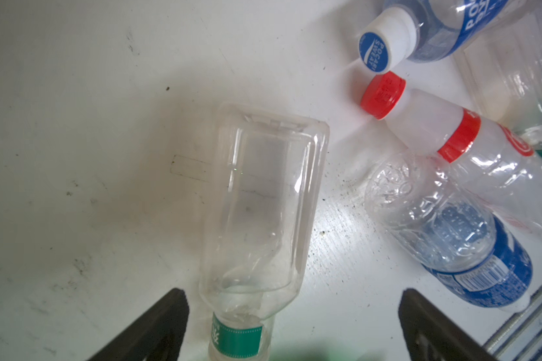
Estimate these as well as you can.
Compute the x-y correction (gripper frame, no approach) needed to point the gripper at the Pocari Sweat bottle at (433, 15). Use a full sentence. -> In the gripper's frame, pointing the fingers straight at the Pocari Sweat bottle at (433, 15) calls for a shift of 82 mm right and 110 mm up.
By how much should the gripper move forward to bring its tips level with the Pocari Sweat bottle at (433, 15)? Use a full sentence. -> The remaining forward travel before the fingers are even with the Pocari Sweat bottle at (433, 15) is 93 mm.
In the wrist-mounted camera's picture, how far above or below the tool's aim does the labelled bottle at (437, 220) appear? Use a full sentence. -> On the wrist cam picture, the labelled bottle at (437, 220) is away from where the fingers aim, vertically, by 4 mm up.
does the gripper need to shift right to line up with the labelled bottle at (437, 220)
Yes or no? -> yes
